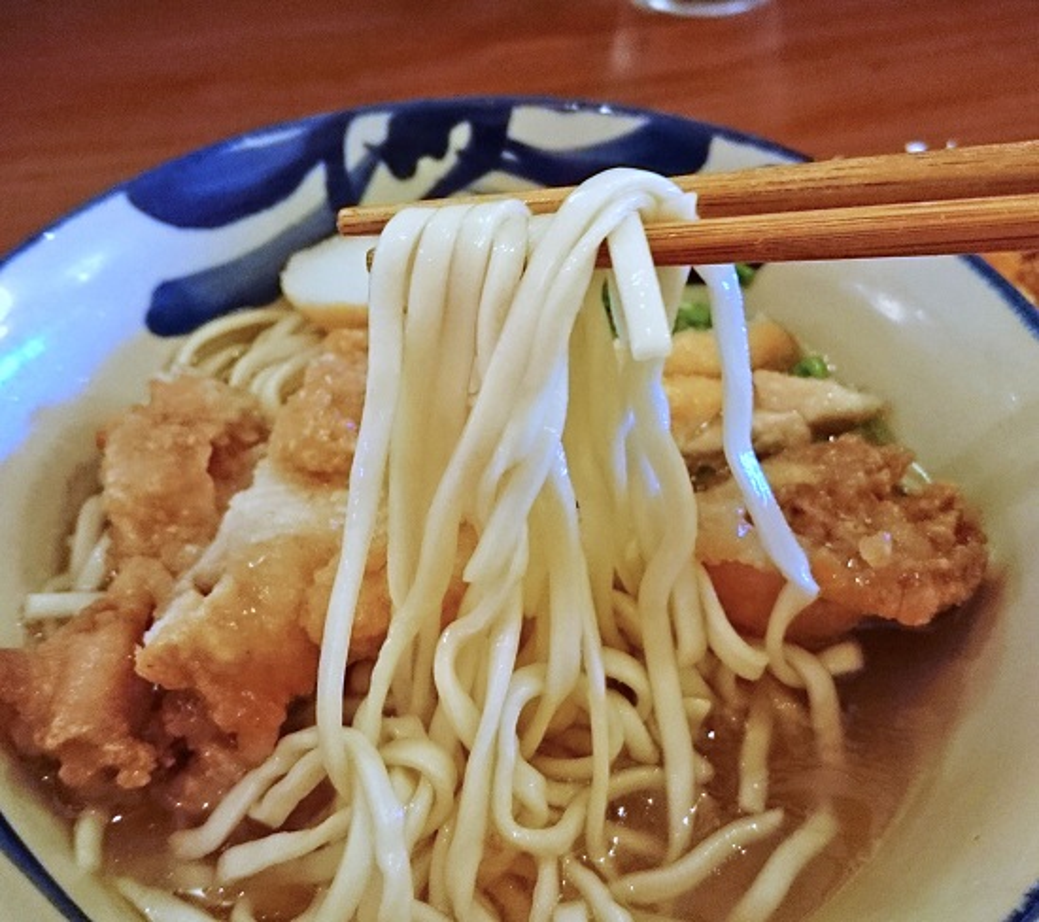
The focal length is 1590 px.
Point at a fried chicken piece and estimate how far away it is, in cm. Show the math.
Position in the image: (845, 541)
Edges: (698, 541), (985, 541)
Size in the image = 985 - 698 = 287 px
Actual size ≈ 5.8 cm
Depth = focal length * actual size / size in the image = 1590 * 5.8 / 287 = 32.1 cm
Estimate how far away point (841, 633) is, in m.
0.332
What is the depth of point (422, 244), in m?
0.272
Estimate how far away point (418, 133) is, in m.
0.403
